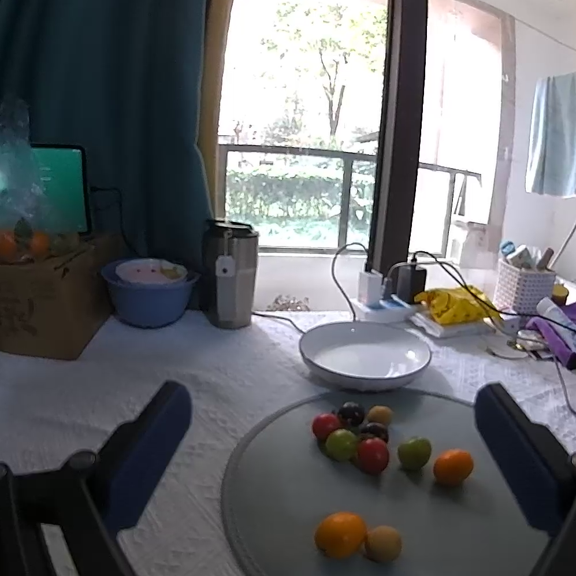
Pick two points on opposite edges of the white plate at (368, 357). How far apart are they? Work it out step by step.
Real size ≈ 17.2 cm
Edge pixels: (300, 351), (429, 362)
Apparent size = √((429 - 300)² + (362 - 351)²) = 129 px
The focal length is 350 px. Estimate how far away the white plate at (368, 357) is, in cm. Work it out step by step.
Depth = focal length · real size / apparent size = 350 · 17.2 / 129 = 46.7 cm
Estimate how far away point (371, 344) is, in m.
0.531
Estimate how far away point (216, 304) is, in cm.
53.3
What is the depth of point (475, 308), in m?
0.582
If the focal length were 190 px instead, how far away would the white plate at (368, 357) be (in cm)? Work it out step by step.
Depth = focal length · real size / apparent size = 190 · 17.2 / 129 = 25.3 cm
